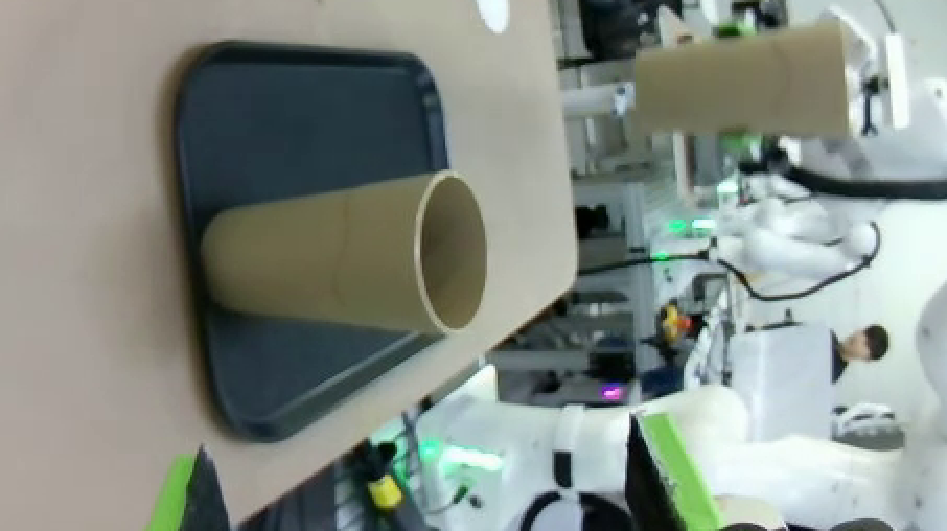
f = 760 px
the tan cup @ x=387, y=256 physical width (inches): 2.8
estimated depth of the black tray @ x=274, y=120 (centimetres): 52.6
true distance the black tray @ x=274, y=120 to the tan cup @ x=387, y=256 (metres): 0.194
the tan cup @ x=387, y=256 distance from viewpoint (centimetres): 36.5
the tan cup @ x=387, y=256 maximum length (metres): 0.166
